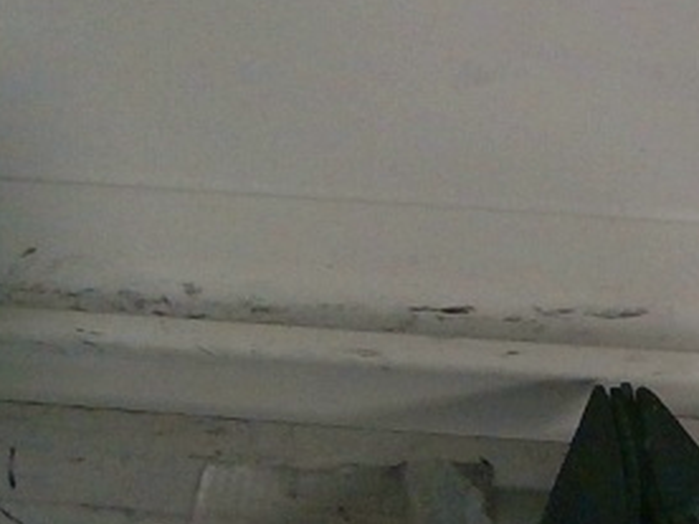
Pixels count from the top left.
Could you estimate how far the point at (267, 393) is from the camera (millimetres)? About 107 mm.
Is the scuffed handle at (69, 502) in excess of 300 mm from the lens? Nope.
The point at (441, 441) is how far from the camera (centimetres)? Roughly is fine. About 11 cm.
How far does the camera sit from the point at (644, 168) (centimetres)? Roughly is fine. About 10 cm.
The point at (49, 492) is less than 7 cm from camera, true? Nope.
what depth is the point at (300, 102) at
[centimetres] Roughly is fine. About 11 cm.
